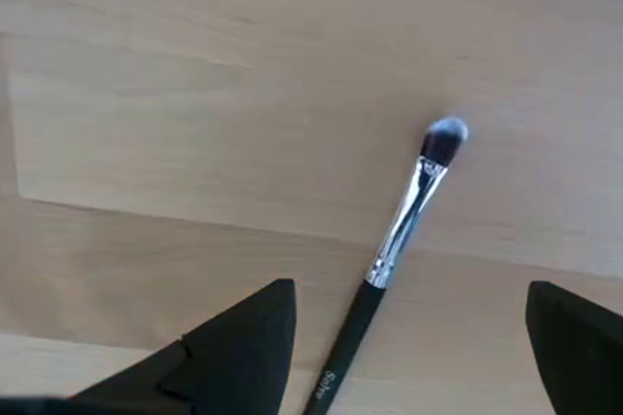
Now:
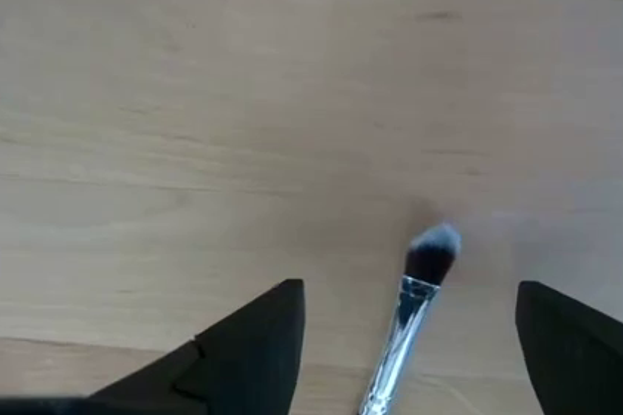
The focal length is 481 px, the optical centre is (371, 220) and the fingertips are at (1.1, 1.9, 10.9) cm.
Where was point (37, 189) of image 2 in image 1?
[92, 55]
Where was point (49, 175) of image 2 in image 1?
[106, 42]
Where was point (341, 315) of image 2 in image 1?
[353, 193]
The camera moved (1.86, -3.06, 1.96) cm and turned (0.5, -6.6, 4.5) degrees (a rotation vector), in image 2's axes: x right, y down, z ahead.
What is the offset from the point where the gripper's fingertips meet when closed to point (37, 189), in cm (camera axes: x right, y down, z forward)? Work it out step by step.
Match in image 1: (92, 55)
Lens distortion: small
Corrected for the turn = (92, 55) rotated by (-0.5, 6.6, -4.5) degrees = (151, 88)
Parallax in x = 151 - 37 = 114 px
Pixels from centre = 151 - 371 = -220 px
Depth = (focal length × move right - pixels from centre × move ahead) / parallax = (481 × 1.86 - (-220) × 1.96) / 114 = (894.66 - (-431.2)) / 114 = 1325.86 / 114 = 11.6 cm
Right of the camera = (x - centre x) × depth / focal length = (37 - 371) × 11.6 / 481 = -8.1 cm
Down from the camera = (y - centre y) × depth / focal length = (189 - 220) × 11.6 / 481 = -0.7 cm
From the fingertips = (right, down, depth) - fingertips = (-8.1, -0.7, 11.6) - (1.1, 1.9, 10.9) = (-9.2, -2.6, 0.7) cm
Is that point where the fingertips would close? no
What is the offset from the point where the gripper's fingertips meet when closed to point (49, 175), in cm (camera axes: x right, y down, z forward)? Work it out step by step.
Match in image 1: (106, 42)
Lens distortion: small
Corrected for the turn = (106, 42) rotated by (-0.5, 6.6, -4.5) degrees = (163, 74)
Parallax in x = 163 - 49 = 114 px
Pixels from centre = 163 - 371 = -208 px
Depth = (focal length × move right - pixels from centre × move ahead) / parallax = (481 × 1.86 - (-208) × 1.96) / 114 = (894.66 - (-407.68)) / 114 = 1302.34 / 114 = 11.4 cm
Right of the camera = (x - centre x) × depth / focal length = (49 - 371) × 11.4 / 481 = -7.6 cm
Down from the camera = (y - centre y) × depth / focal length = (175 - 220) × 11.4 / 481 = -1.1 cm
From the fingertips = (right, down, depth) - fingertips = (-7.6, -1.1, 11.4) - (1.1, 1.9, 10.9) = (-8.7, -3.0, 0.5) cm
Is that point where the fingertips would close? no
